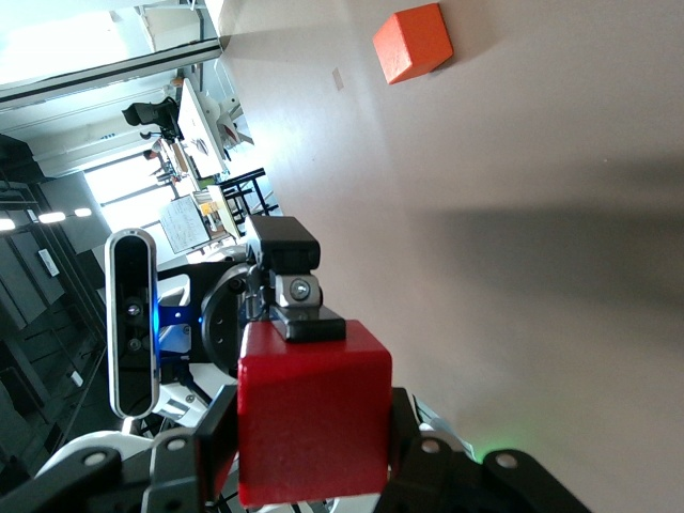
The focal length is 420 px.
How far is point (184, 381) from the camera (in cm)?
27.5
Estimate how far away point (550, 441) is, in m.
0.49
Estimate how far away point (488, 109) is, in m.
0.37
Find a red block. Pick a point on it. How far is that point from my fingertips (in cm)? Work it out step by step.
Where the fingertips would meet: at (317, 408), depth ≈ 16.4 cm
Red block: at (314, 401), depth ≈ 13.4 cm
Forward = object depth - fingertip depth = 13.4 - 16.4 = -3.0 cm
Right of the fingertips ≈ 0.1 cm
Down from the fingertips ≈ -1.3 cm
Total distance = √(forward² + right² + down²) = √((-3.0)² + 0.1² + (-1.3)²) = 3.3 cm
